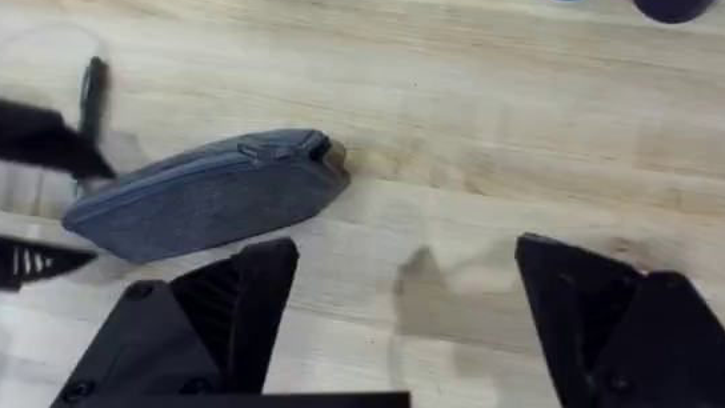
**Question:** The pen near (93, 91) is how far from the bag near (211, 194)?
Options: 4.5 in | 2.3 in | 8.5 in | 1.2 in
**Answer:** 8.5 in

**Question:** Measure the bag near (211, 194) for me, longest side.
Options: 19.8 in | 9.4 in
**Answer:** 9.4 in

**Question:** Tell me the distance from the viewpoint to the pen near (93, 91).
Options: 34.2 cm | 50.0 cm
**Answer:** 50.0 cm

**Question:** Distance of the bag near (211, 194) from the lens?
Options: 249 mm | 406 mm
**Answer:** 406 mm

